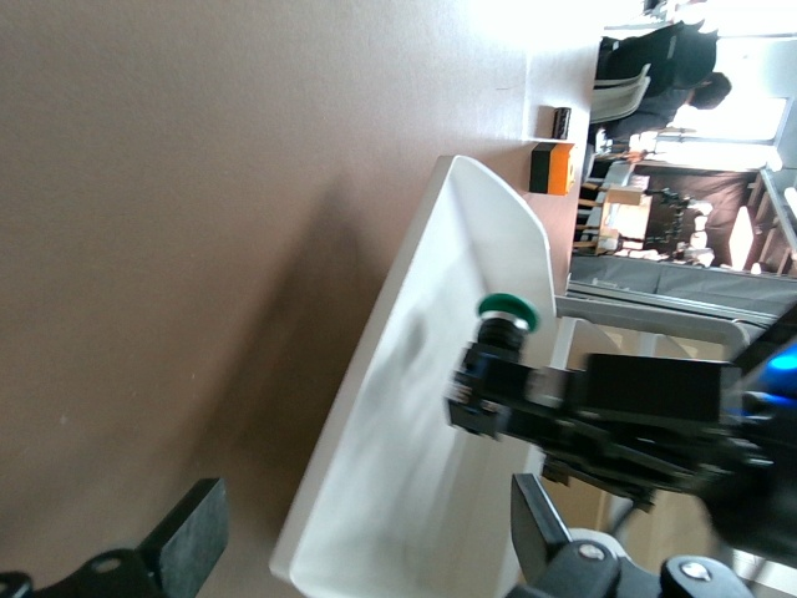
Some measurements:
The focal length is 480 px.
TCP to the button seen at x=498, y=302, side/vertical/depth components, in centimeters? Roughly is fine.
8 cm right, 5 cm up, 19 cm forward
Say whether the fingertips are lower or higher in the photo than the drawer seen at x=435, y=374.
lower
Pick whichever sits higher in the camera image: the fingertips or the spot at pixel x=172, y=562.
the fingertips
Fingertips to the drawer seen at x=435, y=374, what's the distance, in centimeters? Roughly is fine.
21 cm
